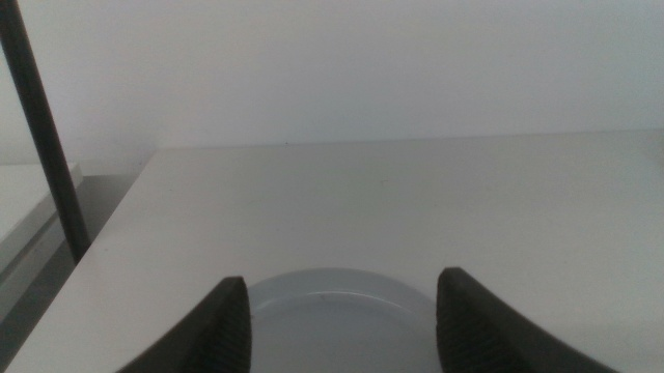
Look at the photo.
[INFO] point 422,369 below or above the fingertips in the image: below
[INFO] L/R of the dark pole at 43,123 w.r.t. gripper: left
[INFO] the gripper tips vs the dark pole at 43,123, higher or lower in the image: lower
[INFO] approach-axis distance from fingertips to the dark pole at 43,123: 28.5 cm
